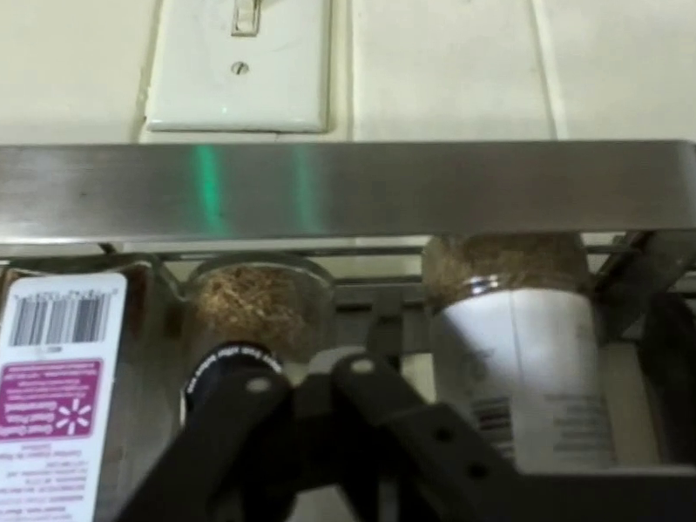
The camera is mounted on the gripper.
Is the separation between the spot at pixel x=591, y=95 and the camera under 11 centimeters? No.
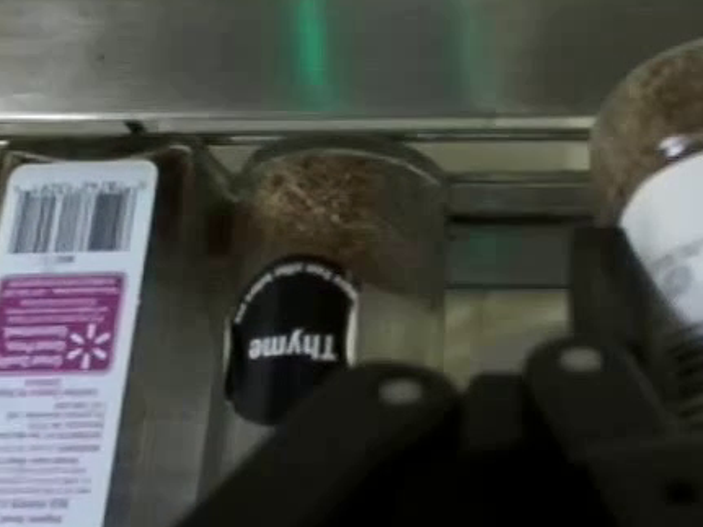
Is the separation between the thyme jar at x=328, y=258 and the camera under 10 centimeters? No.
